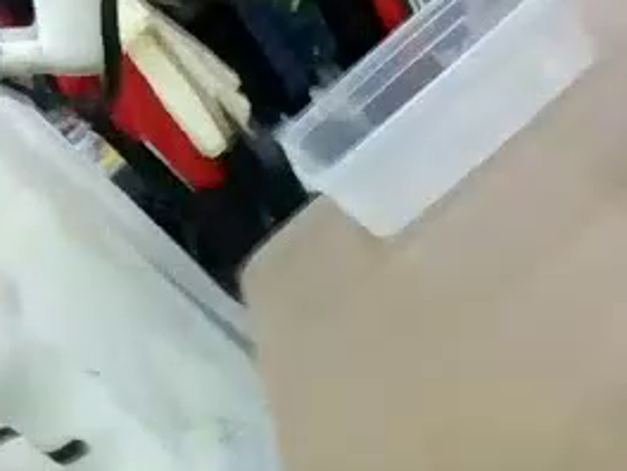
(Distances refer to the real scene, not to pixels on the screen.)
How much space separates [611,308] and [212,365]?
171.3 centimetres

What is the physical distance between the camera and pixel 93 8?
2.867ft

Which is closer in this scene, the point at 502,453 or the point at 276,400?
the point at 502,453

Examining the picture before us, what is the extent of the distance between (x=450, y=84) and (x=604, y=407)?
0.367 metres

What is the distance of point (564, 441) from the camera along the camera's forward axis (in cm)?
48.5

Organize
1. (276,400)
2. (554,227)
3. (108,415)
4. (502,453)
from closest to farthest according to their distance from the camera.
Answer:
(502,453), (554,227), (276,400), (108,415)

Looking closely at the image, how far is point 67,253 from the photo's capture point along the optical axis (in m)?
1.940

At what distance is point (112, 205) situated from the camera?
7.396ft

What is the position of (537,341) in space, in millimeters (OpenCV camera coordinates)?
(155, 70, 573)

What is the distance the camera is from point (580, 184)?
67.6cm

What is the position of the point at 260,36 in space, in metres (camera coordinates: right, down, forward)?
(-0.115, -0.451, 1.918)

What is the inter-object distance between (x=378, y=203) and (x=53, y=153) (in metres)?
1.543

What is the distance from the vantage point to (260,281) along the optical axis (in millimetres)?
973

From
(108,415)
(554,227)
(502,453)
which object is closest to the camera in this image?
(502,453)

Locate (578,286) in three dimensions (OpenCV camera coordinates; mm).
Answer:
(187, 34, 584)

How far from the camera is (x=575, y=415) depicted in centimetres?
49.4

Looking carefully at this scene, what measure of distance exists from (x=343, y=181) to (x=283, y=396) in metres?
0.199

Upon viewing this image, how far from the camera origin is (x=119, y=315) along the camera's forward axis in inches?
78.95

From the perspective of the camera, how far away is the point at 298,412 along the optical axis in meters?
0.720

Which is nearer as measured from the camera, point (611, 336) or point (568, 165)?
point (611, 336)

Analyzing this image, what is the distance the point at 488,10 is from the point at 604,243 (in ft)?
1.312

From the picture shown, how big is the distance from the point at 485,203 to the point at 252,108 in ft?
4.474
